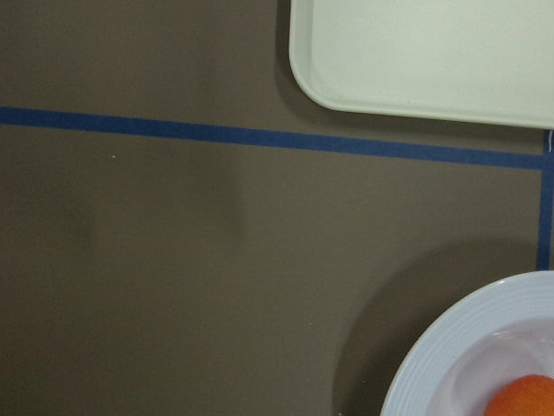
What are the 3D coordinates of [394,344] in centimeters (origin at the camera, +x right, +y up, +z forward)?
(7.7, -8.9, 27.6)

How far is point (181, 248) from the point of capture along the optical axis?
26.2cm

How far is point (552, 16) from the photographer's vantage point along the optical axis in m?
0.29

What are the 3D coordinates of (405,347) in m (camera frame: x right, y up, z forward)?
(0.084, -0.091, 0.277)

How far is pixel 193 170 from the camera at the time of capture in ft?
0.86

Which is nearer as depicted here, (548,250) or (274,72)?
(274,72)

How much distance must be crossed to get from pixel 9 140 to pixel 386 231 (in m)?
0.24

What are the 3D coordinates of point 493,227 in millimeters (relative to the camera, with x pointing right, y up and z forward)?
(147, -13, 285)

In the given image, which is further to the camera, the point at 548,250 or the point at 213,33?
the point at 548,250

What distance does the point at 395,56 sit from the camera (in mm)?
275

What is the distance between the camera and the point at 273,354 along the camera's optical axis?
0.27 metres

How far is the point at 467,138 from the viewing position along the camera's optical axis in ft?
0.93

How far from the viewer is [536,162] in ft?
0.95

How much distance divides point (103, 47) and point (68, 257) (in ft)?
0.42

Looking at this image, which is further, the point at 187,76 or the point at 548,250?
the point at 548,250

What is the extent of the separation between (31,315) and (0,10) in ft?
0.60

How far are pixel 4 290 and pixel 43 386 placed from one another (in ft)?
0.20

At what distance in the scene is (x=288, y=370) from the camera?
269mm

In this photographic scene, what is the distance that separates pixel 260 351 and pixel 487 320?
5.44 inches

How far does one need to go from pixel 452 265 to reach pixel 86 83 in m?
0.26

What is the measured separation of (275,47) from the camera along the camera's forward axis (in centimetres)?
26.8
